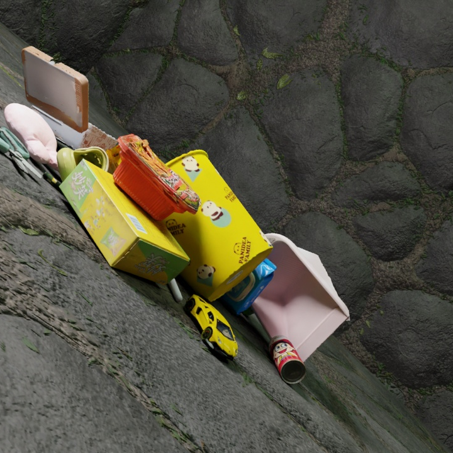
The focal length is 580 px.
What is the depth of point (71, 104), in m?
1.20
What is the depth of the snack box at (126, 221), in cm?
99.5
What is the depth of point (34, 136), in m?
1.07
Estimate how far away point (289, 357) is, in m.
1.20
